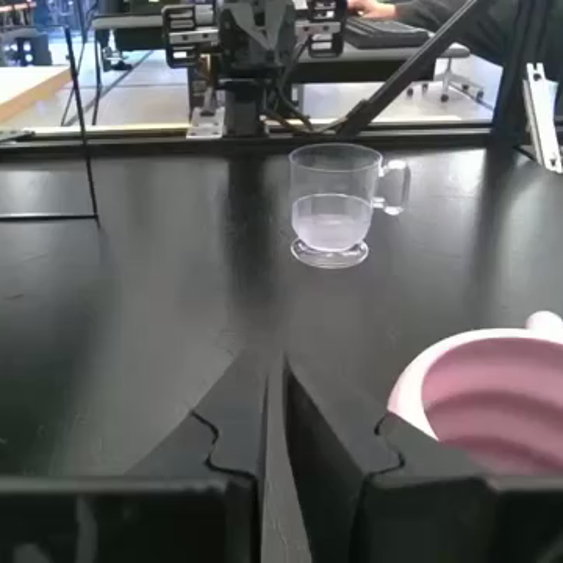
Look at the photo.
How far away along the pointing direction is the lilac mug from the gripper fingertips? Only counting the approach direction, the lilac mug is forward of the fingertip plane by 4.7 centimeters.
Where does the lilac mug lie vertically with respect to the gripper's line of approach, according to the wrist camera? Relative to where the jaws point in the wrist view, the lilac mug is 3.5 centimeters down.
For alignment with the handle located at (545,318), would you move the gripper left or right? With the gripper as reference, the handle located at (545,318) sits to the right.
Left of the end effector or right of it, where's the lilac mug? In this image, the lilac mug sits on the gripper's right.
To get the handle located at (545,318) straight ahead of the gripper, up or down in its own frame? To aim directly at the handle located at (545,318), the end effector must shift, in its own frame, down.
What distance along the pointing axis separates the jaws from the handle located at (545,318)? The remaining forward travel before the fingers are even with the handle located at (545,318) is 8.2 centimeters.
